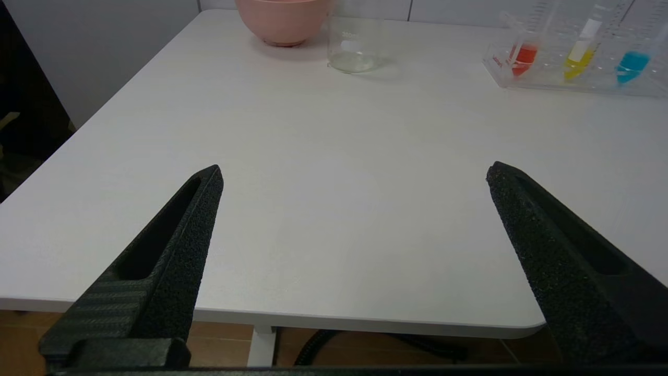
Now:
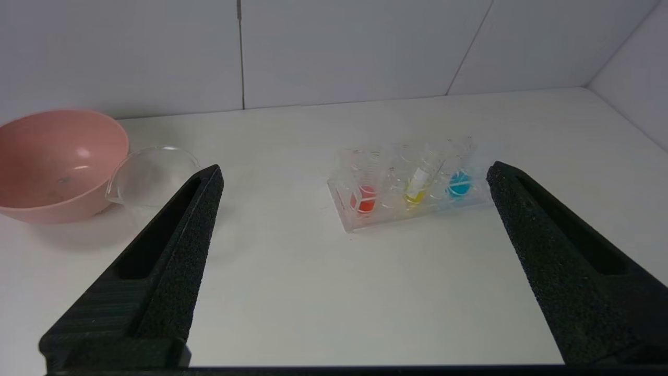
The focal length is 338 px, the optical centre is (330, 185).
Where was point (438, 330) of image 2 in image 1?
[599, 157]
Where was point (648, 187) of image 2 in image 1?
out of view
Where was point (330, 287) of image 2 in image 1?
[481, 110]
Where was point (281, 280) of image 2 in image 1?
[434, 97]
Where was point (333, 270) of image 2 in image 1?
[484, 102]
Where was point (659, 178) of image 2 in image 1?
out of view
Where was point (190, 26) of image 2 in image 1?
out of view
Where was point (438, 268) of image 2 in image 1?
[601, 122]
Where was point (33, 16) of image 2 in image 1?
out of view
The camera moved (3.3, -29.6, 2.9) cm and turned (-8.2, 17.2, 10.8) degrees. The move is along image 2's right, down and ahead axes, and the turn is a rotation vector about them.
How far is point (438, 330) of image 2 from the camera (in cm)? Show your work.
Match in image 1: (599, 157)
Lens distortion: small
Without the rotation = (599, 157) rotated by (8.2, -17.2, -10.8) degrees = (455, 81)
Shift in y = 81 - 330 = -249 px
Pixels from centre = 81 - 185 = -104 px
Depth = (focal length × move down - pixels from centre × move ahead) / shift = (338 × (-29.6) - (-104) × 2.9) / (-249) = (-10004.8 - (-301.6)) / (-249) = -9703.2 / (-249) = 39.0 cm
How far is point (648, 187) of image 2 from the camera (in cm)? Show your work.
Match in image 1: out of view, so can't triangulate
Depth by eye ≈ 59.4 cm
